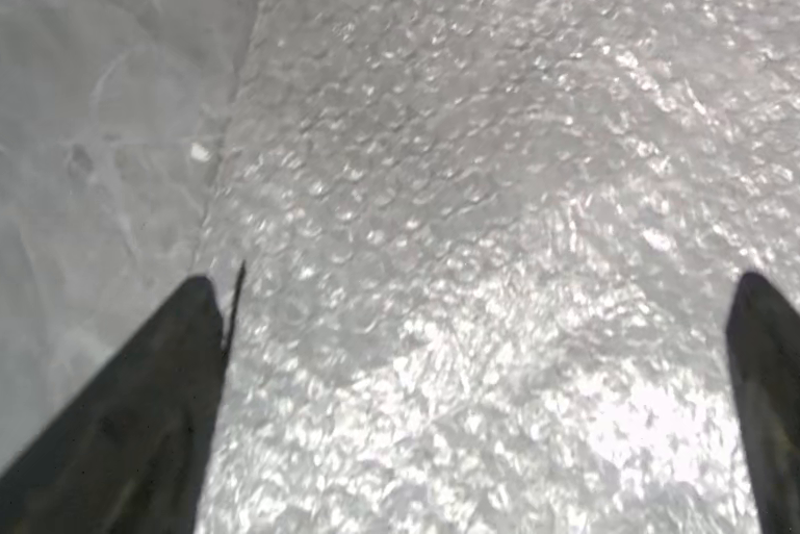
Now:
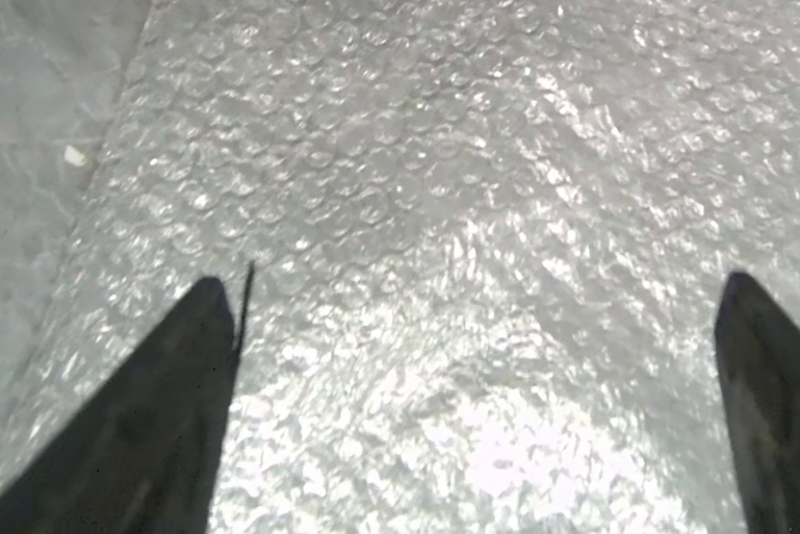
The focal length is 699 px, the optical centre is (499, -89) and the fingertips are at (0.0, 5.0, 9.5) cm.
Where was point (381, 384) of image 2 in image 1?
[498, 356]
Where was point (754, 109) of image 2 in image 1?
out of view
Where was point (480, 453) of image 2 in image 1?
[600, 423]
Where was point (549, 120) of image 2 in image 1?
[633, 96]
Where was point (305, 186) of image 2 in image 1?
[409, 170]
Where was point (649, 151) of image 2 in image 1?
[732, 122]
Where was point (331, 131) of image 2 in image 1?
[429, 117]
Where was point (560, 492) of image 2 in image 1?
[683, 461]
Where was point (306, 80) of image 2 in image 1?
[402, 71]
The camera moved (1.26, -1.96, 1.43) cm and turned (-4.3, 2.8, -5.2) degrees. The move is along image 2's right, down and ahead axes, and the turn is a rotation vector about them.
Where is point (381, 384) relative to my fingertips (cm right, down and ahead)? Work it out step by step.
Match in image 1: (498, 356)
Lens distortion: small
Without the rotation = (498, 356) rotated by (4.3, -2.8, 5.2) degrees = (428, 283)
Parallax in y = 283 - 384 = -101 px
Pixels from centre = 283 - (-89) = 372 px
Depth = (focal length * move down - pixels from centre * move ahead) / parallax = (699 * (-1.96) - 372 * 1.43) / (-101) = (-1370.04 - 531.96) / (-101) = -1902 / (-101) = 18.8 cm
Right of the camera ≈ -3.2 cm
Down from the camera ≈ 11.9 cm
Offset = (right, down, depth) - fingertips = (-3.2, 11.9, 18.8) - (0.0, 5.0, 9.5) = (-3.2, 6.9, 9.3) cm
Between the fingers? no
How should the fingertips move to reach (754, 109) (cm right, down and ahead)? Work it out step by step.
Match in image 1: out of view, so can't triangulate
Depth by eye ≈ 25.7 cm
Right of the camera ≈ 9.4 cm
Down from the camera ≈ 6.8 cm
Offset = (right, down, depth) - fingertips = (9.4, 6.8, 25.7) - (0.0, 5.0, 9.5) = (9.4, 1.8, 16.2) cm
Between the fingers? no
